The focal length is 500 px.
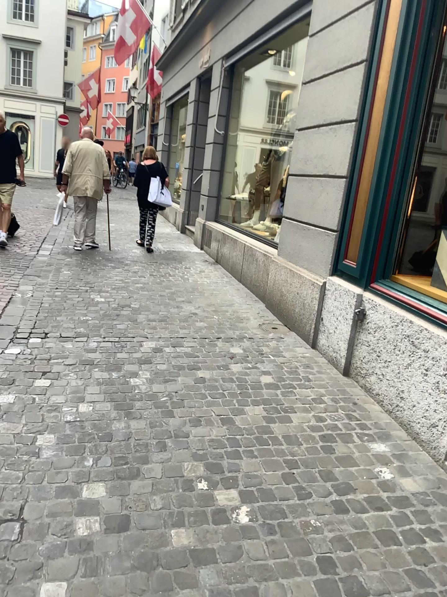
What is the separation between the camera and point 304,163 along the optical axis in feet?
14.5

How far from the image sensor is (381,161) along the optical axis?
11.0 feet

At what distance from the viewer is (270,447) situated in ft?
8.20

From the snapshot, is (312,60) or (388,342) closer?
(388,342)

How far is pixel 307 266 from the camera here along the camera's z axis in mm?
4332

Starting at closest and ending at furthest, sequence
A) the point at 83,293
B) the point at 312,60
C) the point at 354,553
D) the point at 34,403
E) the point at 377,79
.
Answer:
the point at 354,553, the point at 34,403, the point at 377,79, the point at 312,60, the point at 83,293

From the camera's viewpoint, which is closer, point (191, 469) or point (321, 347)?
point (191, 469)

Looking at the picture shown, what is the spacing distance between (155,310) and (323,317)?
157cm

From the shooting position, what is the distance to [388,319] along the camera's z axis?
10.0ft

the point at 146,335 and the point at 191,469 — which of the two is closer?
the point at 191,469

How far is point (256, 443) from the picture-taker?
2531mm

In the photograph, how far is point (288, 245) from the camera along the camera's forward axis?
15.4ft

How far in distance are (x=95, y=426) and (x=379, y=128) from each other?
8.57 feet

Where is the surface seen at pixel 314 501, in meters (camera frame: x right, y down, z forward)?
(0.39, 0.89, 2.12)

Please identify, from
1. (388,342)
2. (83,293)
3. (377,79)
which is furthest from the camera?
(83,293)

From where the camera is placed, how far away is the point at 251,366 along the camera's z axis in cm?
352

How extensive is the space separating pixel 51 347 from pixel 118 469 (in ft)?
5.03

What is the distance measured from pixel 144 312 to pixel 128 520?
106 inches

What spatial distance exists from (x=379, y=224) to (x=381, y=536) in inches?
81.2

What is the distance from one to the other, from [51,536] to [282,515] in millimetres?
889

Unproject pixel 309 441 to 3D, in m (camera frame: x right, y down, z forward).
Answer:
(0.46, 0.78, 2.60)

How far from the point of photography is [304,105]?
4477 mm

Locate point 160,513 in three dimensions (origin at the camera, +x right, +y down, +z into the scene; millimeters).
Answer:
(-245, 873, 1959)
